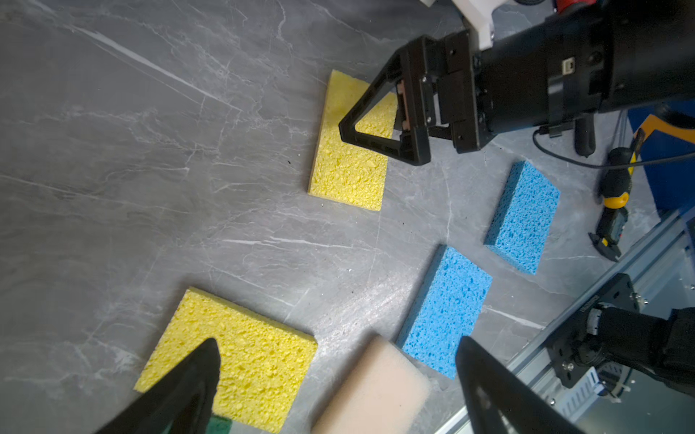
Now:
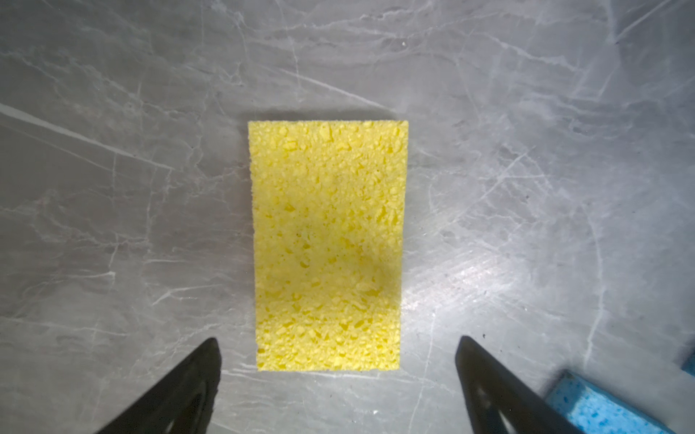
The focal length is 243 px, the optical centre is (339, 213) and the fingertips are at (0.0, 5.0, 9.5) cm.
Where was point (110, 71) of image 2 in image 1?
[211, 51]
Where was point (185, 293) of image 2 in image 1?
[238, 187]
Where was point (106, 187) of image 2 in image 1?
[195, 113]
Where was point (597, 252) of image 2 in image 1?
[446, 184]
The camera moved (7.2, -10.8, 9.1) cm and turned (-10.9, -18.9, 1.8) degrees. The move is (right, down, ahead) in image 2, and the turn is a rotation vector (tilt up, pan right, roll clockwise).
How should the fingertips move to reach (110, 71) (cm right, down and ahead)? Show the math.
In image 1: (211, 51)
Lens distortion: small
With the camera's turn undone = (211, 51) rotated by (10.9, 18.9, -1.8) degrees = (284, 3)
Shift in x = 284 - 110 = 174 px
Pixels from centre = 284 - 339 = -55 px
Depth = (focal length * move right - pixels from centre * move ahead) / shift = (243 * 7.2 - (-55) * 9.1) / 174 = (1749.6 - (-500.5)) / 174 = 2250.1 / 174 = 12.9 cm
Right of the camera ~ -12.2 cm
Down from the camera ~ -7.1 cm
Offset = (right, down, depth) - fingertips = (-12.2, -7.1, 12.9) - (0.0, 5.0, 9.5) = (-12.2, -12.1, 3.4) cm
Between the fingers? no
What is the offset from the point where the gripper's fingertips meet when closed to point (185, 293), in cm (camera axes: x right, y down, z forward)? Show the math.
In image 1: (238, 187)
Lens distortion: small
With the camera's turn undone = (238, 187) rotated by (10.9, 18.9, -1.8) degrees = (320, 144)
Shift in y = 144 - 293 = -149 px
Pixels from centre = 144 - 213 = -69 px
Depth = (focal length * move down - pixels from centre * move ahead) / shift = (243 * (-10.8) - (-69) * 9.1) / (-149) = (-2624.4 - (-627.9)) / (-149) = -1996.5 / (-149) = 13.4 cm
Right of the camera ~ -8.5 cm
Down from the camera ~ 4.2 cm
Offset = (right, down, depth) - fingertips = (-8.5, 4.2, 13.4) - (0.0, 5.0, 9.5) = (-8.5, -0.8, 3.9) cm
Between the fingers? no
